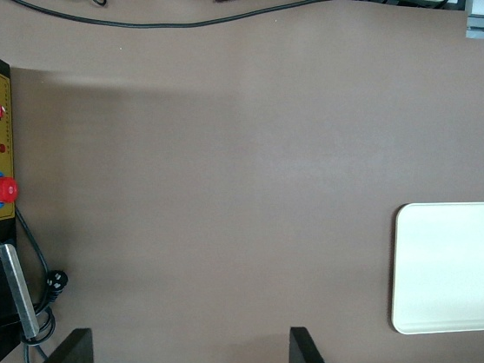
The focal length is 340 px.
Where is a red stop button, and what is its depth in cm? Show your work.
Location: (4, 189)
Edges: (6, 176), (6, 203)
Size in pixels = 203 − 176 = 27 px
Real size ≈ 3.8 cm
Distance from the camera = focal length × real size ÷ size in pixels = 340 × 3.8 ÷ 27 = 47.9 cm
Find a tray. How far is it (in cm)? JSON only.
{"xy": [449, 267], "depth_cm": 65.1}
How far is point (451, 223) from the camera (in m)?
0.641
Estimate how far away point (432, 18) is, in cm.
60.8
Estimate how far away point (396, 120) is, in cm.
61.2
